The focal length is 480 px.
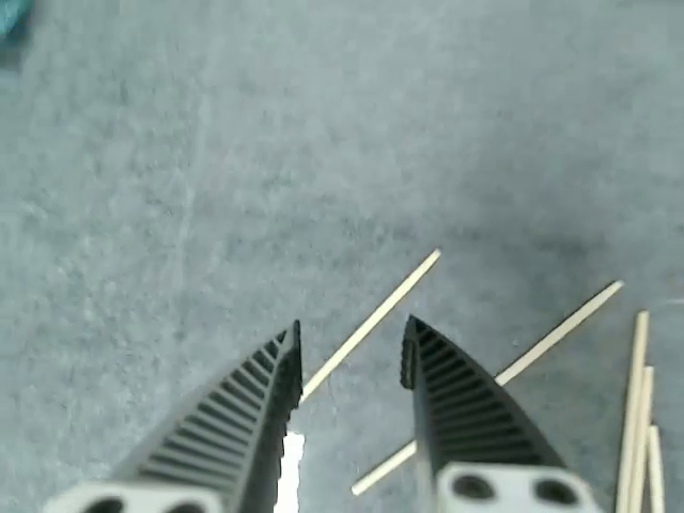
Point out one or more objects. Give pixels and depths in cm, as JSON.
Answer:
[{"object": "slanted chopstick", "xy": [376, 317], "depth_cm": 28.7}]

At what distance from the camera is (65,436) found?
11.64 inches

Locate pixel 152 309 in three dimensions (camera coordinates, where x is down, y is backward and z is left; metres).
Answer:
(0.032, -0.299, 0.116)

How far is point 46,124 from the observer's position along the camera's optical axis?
31.8 cm

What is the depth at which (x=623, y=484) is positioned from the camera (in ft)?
0.88

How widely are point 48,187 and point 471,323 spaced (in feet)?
0.92

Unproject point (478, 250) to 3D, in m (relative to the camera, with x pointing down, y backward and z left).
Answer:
(-0.004, -0.288, -0.083)

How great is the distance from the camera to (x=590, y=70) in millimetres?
298

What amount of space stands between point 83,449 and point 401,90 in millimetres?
295

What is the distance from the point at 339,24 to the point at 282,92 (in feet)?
0.19

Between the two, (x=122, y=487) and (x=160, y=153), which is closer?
(x=122, y=487)

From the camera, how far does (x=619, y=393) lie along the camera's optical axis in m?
0.27

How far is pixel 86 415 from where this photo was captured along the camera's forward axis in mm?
296

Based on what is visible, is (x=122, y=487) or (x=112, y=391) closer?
(x=122, y=487)

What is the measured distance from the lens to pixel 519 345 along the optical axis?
281 millimetres

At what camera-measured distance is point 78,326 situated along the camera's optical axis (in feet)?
0.99

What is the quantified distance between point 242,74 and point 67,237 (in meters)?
0.15
